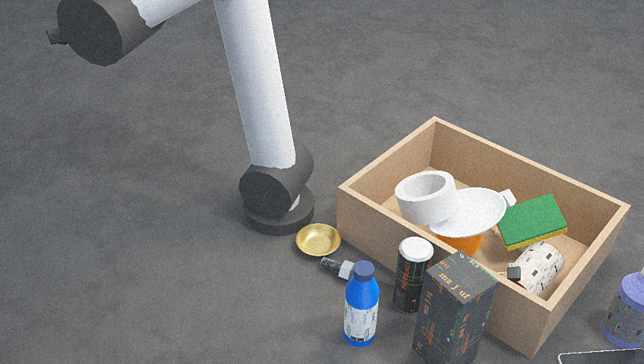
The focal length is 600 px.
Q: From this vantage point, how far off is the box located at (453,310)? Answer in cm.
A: Around 80.1 cm
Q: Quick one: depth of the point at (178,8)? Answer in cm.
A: Around 85.3 cm
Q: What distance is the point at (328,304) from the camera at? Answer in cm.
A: Around 100.6 cm
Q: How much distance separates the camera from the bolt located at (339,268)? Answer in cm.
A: Around 103.9 cm
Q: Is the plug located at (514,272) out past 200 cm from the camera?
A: No
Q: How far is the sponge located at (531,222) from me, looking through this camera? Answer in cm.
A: Around 102.7 cm
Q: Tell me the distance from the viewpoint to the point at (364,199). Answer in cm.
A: Around 102.7 cm
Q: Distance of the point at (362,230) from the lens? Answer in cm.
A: Around 106.5 cm
